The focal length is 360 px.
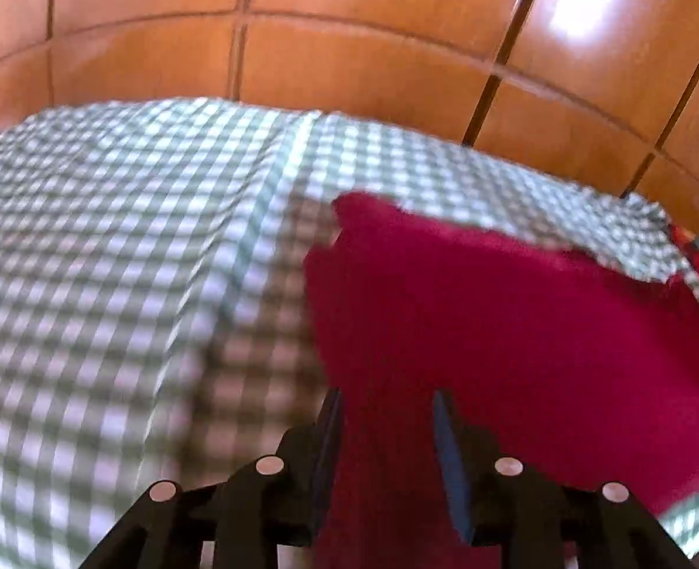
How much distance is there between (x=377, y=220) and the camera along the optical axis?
255 millimetres

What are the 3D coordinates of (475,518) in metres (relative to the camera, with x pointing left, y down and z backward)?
(-0.026, 0.049, -0.061)

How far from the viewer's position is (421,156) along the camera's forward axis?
43.0 centimetres

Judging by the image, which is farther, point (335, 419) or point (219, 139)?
point (219, 139)

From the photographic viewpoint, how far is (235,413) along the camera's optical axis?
0.18 metres

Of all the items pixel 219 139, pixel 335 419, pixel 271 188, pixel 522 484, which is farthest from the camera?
pixel 219 139

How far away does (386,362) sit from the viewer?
18.2 cm

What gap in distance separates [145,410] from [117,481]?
0.05 metres

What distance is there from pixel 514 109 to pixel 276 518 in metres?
0.63

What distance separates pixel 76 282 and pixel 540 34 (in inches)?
25.78

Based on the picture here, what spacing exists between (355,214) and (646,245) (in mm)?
526

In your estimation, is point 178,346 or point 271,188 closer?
point 178,346

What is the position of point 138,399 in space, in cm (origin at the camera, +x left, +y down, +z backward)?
(12.6, 6.4, -17.8)

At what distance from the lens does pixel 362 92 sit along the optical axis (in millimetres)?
507

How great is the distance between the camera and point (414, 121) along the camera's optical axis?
0.54m

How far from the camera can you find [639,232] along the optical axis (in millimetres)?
471

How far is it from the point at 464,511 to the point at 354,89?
0.56m

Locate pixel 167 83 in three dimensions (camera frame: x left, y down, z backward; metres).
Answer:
(0.306, -0.333, -0.474)

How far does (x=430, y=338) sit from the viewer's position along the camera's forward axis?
0.642 feet

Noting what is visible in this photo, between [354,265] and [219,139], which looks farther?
[219,139]

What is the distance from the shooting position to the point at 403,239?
0.24 m

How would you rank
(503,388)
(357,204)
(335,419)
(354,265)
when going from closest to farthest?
(335,419) → (503,388) → (354,265) → (357,204)

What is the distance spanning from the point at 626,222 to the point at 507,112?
27.9 centimetres
